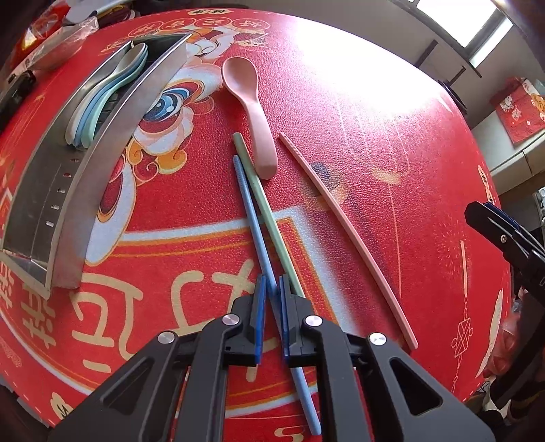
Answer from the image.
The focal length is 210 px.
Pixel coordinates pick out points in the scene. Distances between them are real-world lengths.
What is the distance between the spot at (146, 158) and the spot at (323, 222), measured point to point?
That's roughly 14.7 centimeters.
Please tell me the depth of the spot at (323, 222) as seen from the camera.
It's 15.1 centimeters away.
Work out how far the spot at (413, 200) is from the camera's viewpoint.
Depth: 18.0 centimeters.
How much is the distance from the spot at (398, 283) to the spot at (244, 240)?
13.2 centimeters or so.
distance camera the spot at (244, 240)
Close to 13.6 centimeters.
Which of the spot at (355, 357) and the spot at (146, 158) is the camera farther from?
The spot at (146, 158) is deeper.
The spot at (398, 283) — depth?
Around 14.9 centimeters.
